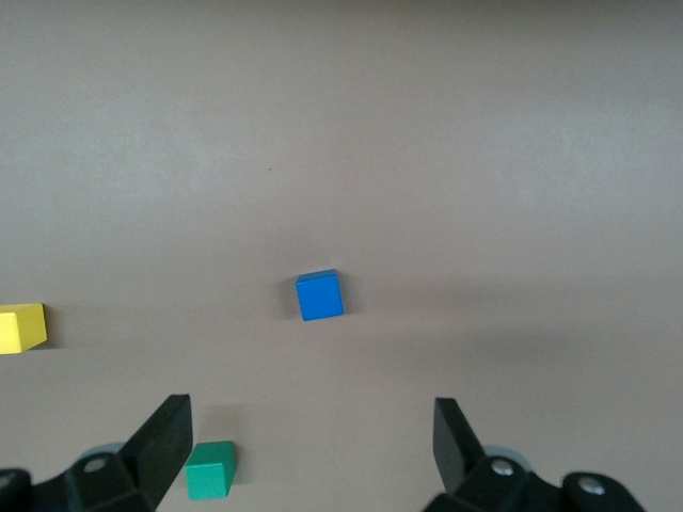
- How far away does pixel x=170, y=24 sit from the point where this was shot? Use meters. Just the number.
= 0.489
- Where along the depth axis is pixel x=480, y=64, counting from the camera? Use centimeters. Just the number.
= 51.4
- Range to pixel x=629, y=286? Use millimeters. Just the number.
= 563
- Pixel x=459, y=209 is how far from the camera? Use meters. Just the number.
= 0.537
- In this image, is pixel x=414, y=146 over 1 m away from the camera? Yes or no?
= no
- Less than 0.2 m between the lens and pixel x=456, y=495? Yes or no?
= yes
